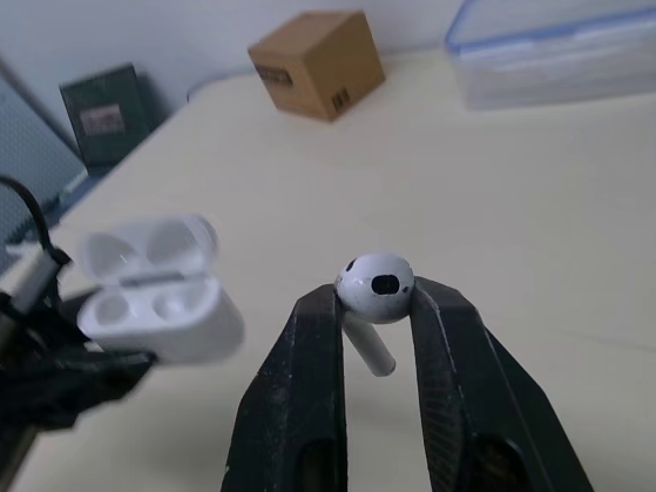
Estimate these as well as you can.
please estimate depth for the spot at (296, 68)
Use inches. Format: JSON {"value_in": 21.7}
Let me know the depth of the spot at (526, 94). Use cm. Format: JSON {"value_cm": 43.7}
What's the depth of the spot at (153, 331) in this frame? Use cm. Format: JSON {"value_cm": 14.5}
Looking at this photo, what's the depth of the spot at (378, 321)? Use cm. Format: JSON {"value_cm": 9.4}
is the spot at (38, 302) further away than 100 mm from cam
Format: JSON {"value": true}
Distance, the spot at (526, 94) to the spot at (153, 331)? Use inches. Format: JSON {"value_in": 16.6}
